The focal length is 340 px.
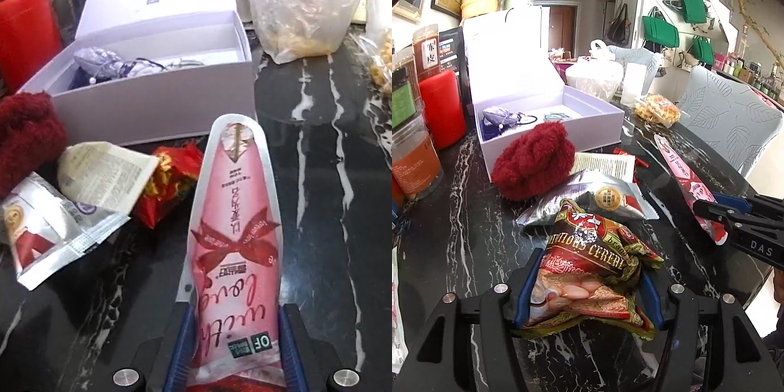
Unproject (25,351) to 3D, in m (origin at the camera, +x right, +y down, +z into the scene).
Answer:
(-0.094, 0.080, 0.152)

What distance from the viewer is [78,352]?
0.148 m

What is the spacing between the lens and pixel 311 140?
245 mm

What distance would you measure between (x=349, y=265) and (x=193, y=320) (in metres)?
0.092

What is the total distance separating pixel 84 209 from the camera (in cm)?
17.3

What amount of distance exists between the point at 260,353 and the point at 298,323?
17 millimetres

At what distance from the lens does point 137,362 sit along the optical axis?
0.275 feet

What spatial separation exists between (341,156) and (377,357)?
0.483 ft

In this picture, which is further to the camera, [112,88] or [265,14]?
[265,14]

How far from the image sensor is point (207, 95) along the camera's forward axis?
9.85 inches

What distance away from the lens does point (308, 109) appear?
0.283m

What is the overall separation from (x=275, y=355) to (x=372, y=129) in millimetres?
216

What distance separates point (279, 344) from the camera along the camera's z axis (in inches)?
4.08

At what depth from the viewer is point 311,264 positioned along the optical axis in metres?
0.164

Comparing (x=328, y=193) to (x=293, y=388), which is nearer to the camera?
(x=293, y=388)

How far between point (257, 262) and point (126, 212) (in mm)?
79

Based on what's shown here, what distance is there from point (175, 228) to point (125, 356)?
0.265 ft

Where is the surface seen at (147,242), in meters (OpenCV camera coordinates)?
(-0.029, 0.026, 0.195)

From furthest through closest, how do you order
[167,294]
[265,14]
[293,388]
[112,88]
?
[265,14] > [112,88] > [167,294] > [293,388]

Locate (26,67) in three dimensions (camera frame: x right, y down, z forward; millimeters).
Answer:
(-234, -176, 400)

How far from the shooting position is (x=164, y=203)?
195 mm

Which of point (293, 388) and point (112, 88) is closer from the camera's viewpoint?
point (293, 388)

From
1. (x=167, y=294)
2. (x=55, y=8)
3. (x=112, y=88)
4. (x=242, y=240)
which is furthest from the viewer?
(x=55, y=8)
